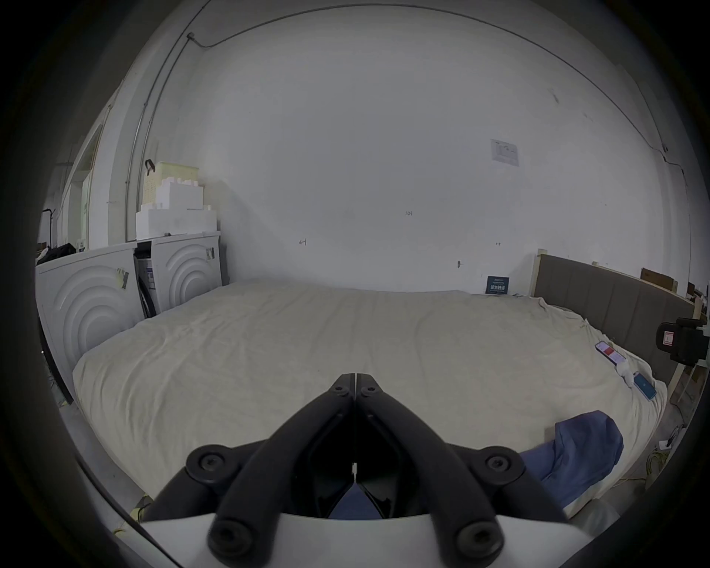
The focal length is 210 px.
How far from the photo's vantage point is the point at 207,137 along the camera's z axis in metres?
1.16

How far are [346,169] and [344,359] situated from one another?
1087 millimetres

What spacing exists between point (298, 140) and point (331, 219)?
1.943 feet

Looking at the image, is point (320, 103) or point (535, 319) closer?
point (535, 319)

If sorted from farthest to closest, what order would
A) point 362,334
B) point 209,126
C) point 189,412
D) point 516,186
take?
point 209,126
point 516,186
point 362,334
point 189,412

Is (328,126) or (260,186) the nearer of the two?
(328,126)

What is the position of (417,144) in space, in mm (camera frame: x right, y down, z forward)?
(375, -852, 1050)

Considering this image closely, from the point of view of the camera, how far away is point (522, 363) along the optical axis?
46.3 centimetres

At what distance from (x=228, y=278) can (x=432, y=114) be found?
5.975 feet

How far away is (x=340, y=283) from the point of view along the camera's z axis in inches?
51.43

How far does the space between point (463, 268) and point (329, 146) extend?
44.40 inches

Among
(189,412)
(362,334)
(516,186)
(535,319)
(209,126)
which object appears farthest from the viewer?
(209,126)

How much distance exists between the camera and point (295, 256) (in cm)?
130.3

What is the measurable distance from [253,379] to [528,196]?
1.73 meters

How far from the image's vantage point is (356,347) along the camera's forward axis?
58.8cm

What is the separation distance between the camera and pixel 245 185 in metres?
1.23

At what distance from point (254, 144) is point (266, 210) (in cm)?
51.6

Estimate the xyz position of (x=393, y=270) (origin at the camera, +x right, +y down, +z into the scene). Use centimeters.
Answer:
(22.7, -8.6, 124.8)

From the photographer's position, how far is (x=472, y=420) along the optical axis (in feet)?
1.04

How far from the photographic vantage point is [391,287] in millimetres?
1273

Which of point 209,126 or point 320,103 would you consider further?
point 209,126

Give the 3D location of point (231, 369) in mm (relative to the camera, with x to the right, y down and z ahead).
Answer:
(-307, 211, 434)

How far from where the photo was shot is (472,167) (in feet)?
3.40
